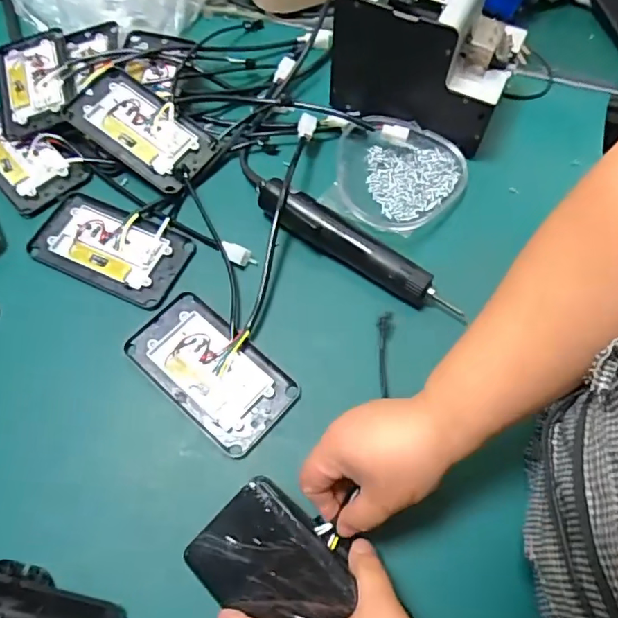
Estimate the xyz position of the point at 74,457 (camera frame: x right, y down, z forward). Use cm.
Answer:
(-21.5, 13.6, 48.1)

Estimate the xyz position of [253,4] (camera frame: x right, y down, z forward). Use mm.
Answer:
(-75, -409, 711)

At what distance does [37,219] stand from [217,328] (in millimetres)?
243

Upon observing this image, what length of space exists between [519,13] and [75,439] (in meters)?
0.76

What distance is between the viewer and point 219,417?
468 millimetres

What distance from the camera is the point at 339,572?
36.3 cm

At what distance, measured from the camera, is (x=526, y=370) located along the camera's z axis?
316mm

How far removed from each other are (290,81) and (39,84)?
0.968 ft

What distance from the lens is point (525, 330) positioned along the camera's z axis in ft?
1.04

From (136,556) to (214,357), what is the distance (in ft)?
0.59

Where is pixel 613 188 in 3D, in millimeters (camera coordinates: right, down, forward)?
(163, -64, 279)

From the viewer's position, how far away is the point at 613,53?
67.5 cm

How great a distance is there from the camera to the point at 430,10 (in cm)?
53.8

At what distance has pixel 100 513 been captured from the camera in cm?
46.2

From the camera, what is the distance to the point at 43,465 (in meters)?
0.48

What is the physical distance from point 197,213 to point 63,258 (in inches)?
5.62

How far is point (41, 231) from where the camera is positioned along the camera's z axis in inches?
22.00

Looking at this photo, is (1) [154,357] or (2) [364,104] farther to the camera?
(2) [364,104]

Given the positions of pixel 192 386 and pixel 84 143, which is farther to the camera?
pixel 84 143

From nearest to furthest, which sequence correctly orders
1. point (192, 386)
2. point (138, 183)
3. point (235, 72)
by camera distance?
point (192, 386) → point (138, 183) → point (235, 72)

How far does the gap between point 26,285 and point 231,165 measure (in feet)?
0.82

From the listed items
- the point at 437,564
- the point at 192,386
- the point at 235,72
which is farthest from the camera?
the point at 235,72

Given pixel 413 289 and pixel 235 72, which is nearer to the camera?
pixel 413 289
